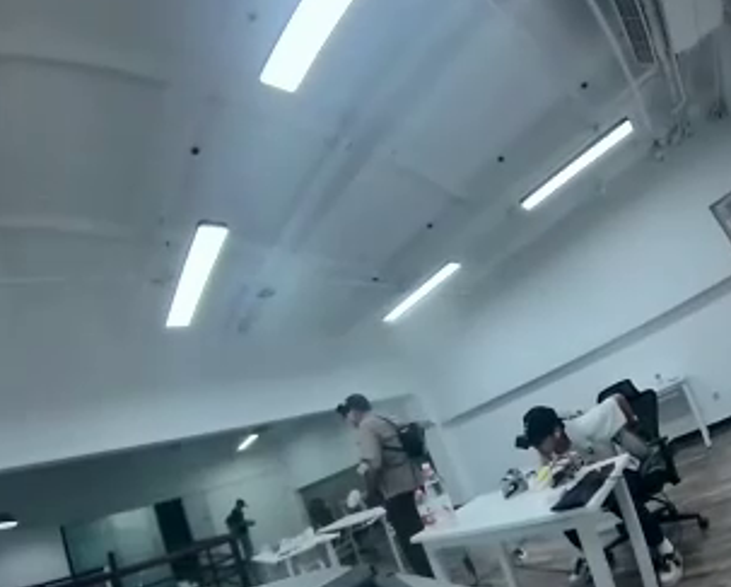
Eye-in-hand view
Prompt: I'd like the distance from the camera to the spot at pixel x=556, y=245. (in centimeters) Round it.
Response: 494 centimeters

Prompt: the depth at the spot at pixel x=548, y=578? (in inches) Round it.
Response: 74 inches

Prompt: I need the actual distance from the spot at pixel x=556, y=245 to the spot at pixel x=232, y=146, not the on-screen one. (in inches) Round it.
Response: 169 inches

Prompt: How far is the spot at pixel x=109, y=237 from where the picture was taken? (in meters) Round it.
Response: 3.27 meters

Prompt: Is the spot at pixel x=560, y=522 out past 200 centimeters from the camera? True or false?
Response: False

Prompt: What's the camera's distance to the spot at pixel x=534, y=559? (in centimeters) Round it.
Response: 233 centimeters

